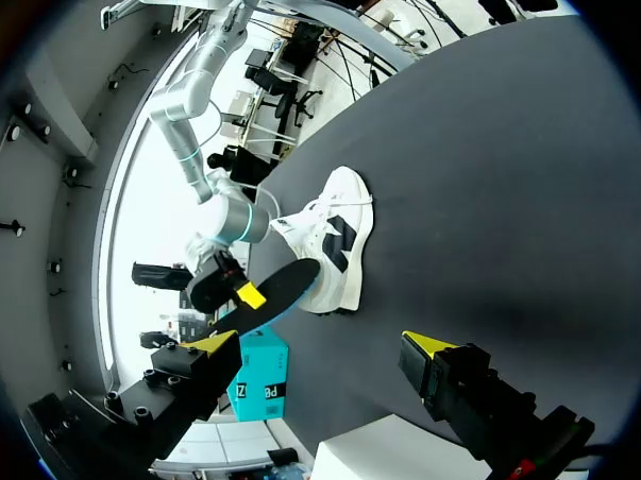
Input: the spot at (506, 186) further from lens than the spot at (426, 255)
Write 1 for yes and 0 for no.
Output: 0
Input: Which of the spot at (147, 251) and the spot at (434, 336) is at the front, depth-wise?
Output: The spot at (434, 336).
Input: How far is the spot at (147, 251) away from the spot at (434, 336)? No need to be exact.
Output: 3562 mm.
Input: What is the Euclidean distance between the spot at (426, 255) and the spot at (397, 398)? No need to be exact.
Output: 231 mm.
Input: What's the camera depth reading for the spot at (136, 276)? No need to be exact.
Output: 1778 mm.
